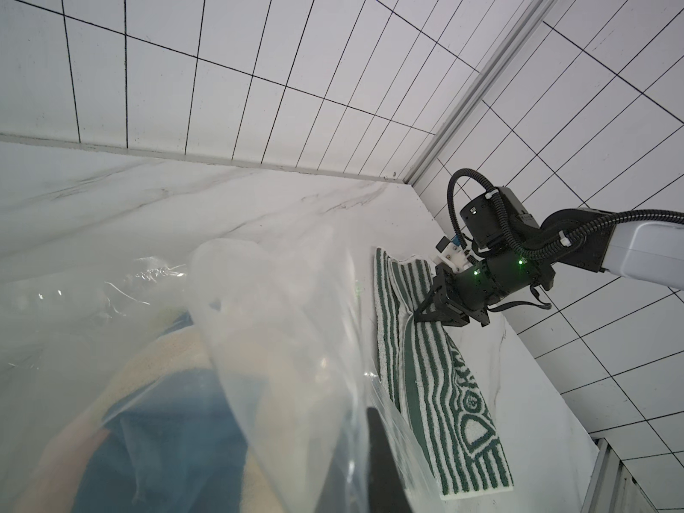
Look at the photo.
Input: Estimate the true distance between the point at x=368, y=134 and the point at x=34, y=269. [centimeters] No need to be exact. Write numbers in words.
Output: fifty-six centimetres
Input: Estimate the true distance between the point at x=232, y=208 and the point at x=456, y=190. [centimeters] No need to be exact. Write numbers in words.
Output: fifty-six centimetres
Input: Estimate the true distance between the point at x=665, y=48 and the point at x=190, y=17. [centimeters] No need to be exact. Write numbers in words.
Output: seventy-two centimetres
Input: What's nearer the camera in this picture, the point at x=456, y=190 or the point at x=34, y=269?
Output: the point at x=34, y=269
